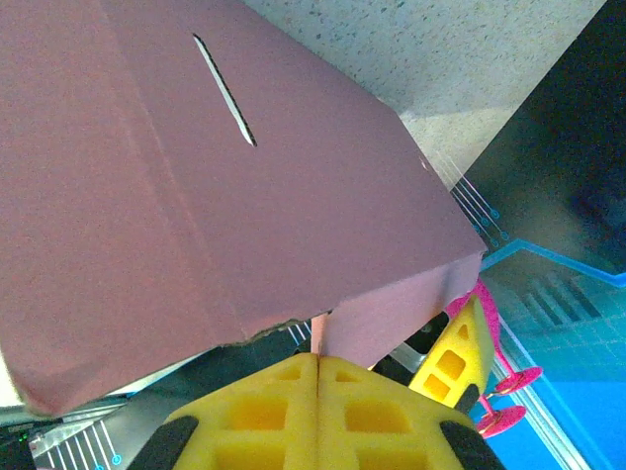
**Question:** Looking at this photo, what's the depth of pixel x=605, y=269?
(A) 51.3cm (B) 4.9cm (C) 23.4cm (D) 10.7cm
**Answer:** A

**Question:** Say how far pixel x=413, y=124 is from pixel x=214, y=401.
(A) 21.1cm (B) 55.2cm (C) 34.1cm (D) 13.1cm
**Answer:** C

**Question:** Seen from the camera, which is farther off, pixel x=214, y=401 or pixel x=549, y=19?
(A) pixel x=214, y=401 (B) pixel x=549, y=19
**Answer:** B

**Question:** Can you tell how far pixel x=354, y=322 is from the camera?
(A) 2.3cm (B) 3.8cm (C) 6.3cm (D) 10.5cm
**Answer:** D

